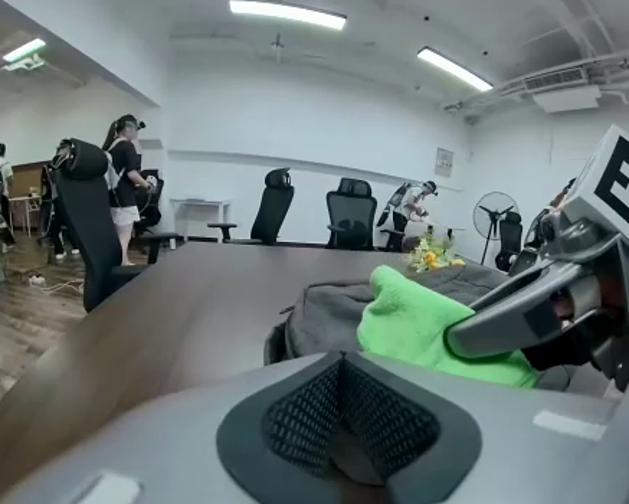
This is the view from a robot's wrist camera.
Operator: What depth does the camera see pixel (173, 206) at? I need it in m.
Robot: In this image, the depth of pixel (173, 206) is roughly 2.895 metres.
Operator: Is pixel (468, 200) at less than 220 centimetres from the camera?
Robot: Nope
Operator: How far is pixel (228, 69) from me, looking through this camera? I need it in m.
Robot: The distance between the lens and pixel (228, 69) is 2.635 metres.
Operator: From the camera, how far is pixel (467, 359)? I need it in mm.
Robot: The depth of pixel (467, 359) is 122 millimetres.
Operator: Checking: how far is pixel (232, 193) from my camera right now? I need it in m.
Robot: Relative to the camera, pixel (232, 193) sits at a depth of 3.274 metres.
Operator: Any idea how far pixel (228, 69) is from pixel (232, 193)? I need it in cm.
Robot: distance from pixel (228, 69) to pixel (232, 193) is roughly 193.7 centimetres
